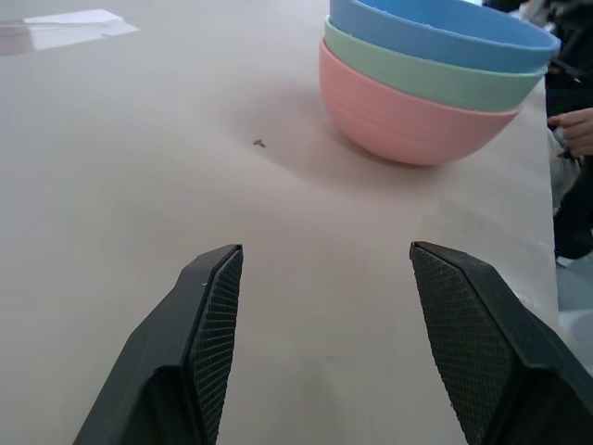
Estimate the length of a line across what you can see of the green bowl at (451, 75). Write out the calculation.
True size ≈ 11.7 cm
Opposite edges: (327, 47), (528, 93)
Size in pixels = sqrt((528 - 327)^2 + (93 - 47)^2) = 206 px
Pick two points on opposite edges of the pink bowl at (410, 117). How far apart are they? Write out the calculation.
True size ≈ 10.6 cm
Opposite edges: (322, 89), (485, 142)
Size in pixels = sqrt((485 - 322)^2 + (142 - 89)^2) = 171 px
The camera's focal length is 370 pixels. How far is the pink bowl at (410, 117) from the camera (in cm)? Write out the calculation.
Depth = focal length * true size / size in pixels = 370 * 10.6 / 171 = 22.9 cm
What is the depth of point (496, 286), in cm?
7.0
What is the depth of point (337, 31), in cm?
20.6
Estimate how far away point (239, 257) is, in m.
0.099
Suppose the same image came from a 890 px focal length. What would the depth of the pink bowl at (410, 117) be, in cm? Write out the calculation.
Depth = focal length * true size / size in pixels = 890 * 10.6 / 171 = 55.2 cm
